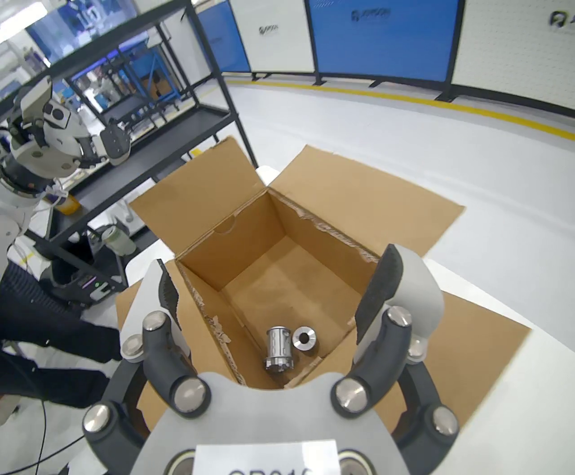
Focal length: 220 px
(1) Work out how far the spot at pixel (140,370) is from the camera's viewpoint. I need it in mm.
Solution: around 73 mm
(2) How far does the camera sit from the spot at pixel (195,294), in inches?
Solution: around 13.7 in
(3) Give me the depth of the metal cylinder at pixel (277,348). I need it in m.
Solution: around 0.351 m
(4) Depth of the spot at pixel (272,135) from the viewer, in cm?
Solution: around 219.9 cm
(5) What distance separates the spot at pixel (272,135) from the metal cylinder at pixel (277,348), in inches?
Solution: around 86.0 in
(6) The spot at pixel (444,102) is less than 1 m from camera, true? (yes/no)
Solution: no
